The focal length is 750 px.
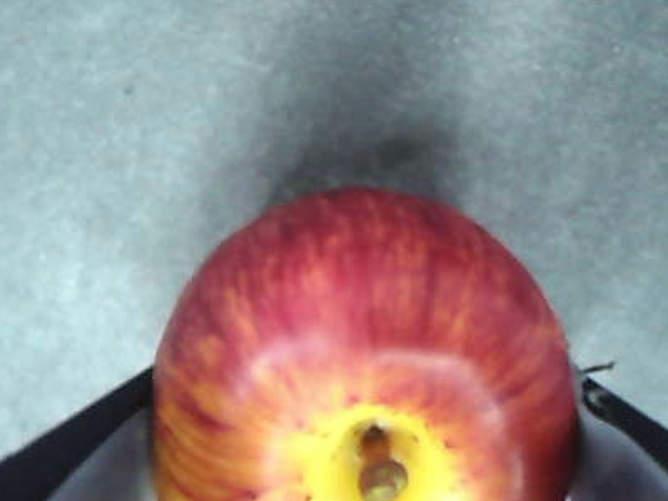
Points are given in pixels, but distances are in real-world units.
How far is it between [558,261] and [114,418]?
4.01 inches

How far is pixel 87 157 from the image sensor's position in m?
0.164

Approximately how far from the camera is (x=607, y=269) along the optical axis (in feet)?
0.546

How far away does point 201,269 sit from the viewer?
0.389 ft

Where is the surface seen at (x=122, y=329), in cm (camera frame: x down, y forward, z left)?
(1.8, 17.1, 4.7)

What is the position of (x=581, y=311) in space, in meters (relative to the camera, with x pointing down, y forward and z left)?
(0.014, 0.168, -0.056)

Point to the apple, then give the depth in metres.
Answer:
[363,396], 0.102 metres

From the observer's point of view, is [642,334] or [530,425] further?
[642,334]

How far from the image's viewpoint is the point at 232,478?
0.342 feet

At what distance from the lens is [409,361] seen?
0.334ft

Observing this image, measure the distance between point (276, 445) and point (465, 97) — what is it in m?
0.090

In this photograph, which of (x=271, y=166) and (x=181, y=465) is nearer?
(x=181, y=465)

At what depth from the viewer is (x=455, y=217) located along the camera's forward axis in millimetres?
117

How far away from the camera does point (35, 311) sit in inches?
6.70

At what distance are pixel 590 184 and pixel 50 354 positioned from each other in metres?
0.125

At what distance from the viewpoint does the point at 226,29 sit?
0.522 feet

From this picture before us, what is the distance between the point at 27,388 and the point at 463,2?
0.420 ft
